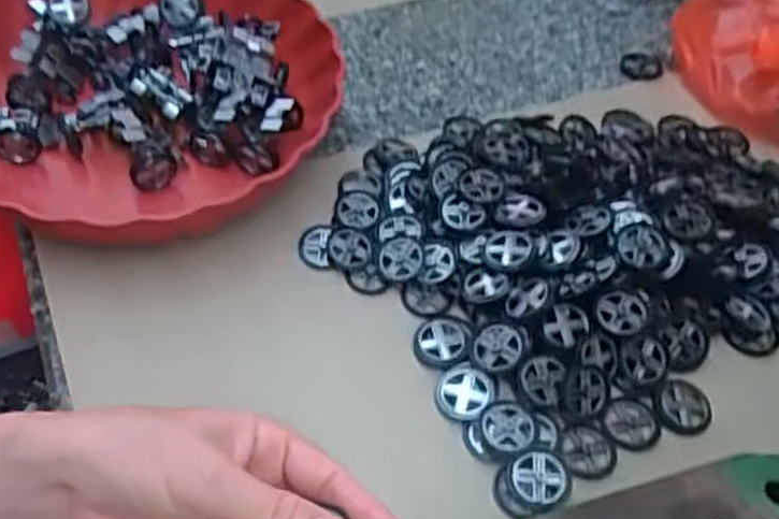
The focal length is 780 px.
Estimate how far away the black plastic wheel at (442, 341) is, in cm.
39.9
